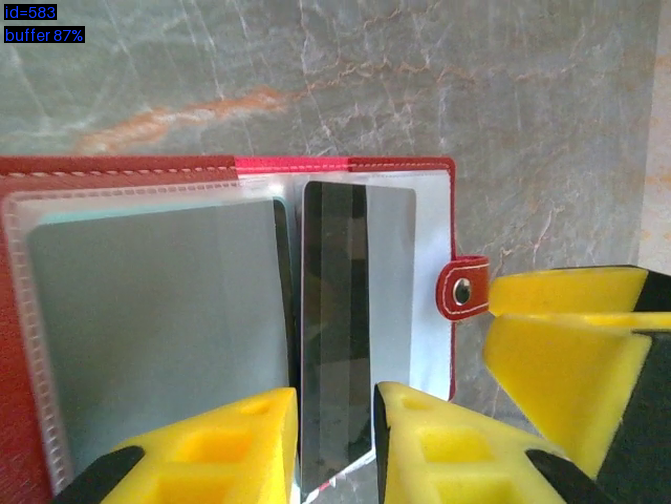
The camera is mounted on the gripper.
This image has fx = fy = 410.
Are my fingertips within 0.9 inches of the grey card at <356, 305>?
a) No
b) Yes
a) No
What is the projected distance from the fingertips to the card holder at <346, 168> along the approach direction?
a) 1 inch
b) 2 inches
b) 2 inches
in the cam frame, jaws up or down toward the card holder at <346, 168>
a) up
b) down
a) up
